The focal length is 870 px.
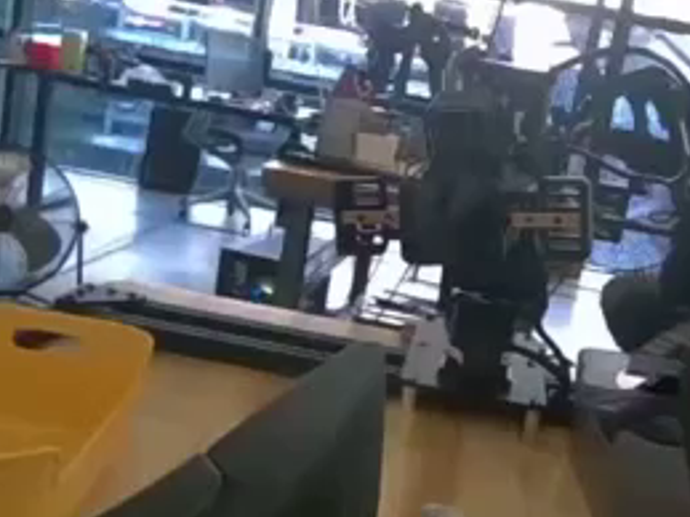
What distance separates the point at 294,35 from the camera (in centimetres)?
458.3

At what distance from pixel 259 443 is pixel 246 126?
15.031ft

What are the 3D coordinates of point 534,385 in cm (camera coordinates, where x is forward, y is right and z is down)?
(73.8, 16.5, 10.9)

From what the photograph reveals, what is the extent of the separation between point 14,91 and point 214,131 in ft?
3.616

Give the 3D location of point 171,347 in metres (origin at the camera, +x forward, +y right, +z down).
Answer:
(0.795, -0.148, 0.077)

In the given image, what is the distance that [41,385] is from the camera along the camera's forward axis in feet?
1.979

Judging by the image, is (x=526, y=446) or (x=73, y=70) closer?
(x=526, y=446)

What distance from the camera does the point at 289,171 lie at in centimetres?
208.0

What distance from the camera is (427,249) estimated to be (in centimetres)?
59.0

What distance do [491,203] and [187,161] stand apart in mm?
4219

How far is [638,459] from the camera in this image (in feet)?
1.771

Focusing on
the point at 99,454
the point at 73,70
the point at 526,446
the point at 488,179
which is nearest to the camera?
the point at 99,454

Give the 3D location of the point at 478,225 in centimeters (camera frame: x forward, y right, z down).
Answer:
(60.2, 9.5, -2.4)

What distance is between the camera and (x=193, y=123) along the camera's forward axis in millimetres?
4626

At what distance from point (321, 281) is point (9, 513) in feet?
7.267

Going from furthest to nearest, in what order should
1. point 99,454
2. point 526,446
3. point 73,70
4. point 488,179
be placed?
point 73,70, point 526,446, point 488,179, point 99,454

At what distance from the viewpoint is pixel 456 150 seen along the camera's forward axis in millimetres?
585

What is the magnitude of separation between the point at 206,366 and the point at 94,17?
14.502 ft

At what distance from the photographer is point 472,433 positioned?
709 mm

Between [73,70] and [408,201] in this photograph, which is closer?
[408,201]

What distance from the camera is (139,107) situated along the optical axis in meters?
4.688

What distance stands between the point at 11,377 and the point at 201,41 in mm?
4296

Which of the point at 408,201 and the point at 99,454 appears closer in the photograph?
the point at 99,454
